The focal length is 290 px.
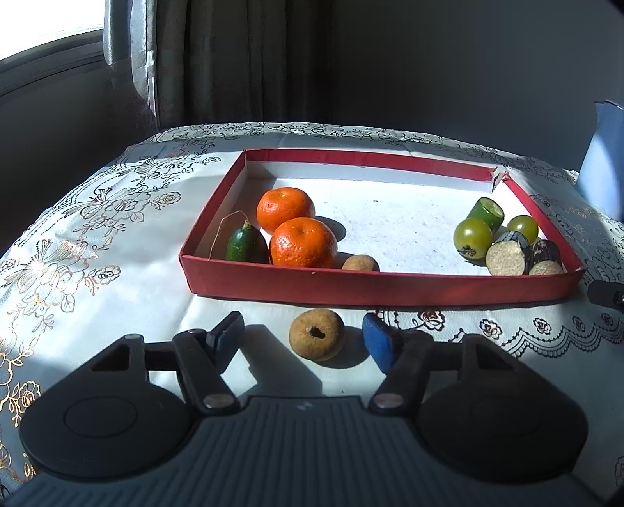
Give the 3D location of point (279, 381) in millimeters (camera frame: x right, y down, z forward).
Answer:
(-13, 69, 139)

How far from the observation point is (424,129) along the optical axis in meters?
1.116

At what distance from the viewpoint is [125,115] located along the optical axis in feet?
1.786

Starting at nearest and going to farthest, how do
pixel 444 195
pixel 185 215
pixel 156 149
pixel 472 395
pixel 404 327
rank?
1. pixel 472 395
2. pixel 404 327
3. pixel 185 215
4. pixel 444 195
5. pixel 156 149

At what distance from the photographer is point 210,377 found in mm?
71

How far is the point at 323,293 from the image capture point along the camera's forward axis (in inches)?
6.69

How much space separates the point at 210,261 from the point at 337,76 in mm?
1228

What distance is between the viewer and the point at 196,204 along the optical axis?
27.7cm

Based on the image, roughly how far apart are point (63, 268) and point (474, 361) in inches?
11.53

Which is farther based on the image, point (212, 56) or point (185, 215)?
point (212, 56)

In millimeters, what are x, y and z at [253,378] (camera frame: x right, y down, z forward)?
(-27, 68, 140)

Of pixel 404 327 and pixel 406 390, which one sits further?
pixel 404 327

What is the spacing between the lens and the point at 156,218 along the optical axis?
0.258m

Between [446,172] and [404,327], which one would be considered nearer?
[404,327]

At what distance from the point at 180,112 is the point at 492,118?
3.946 feet

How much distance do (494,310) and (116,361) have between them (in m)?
0.224

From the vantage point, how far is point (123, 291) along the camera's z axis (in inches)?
7.12

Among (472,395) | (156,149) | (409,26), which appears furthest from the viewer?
(409,26)

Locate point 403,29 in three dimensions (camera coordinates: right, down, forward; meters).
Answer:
(0.410, -0.908, 0.906)

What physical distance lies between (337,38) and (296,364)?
1300mm

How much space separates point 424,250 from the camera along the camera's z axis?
0.227 m

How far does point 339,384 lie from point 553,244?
213mm

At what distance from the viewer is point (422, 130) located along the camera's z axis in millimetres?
1120
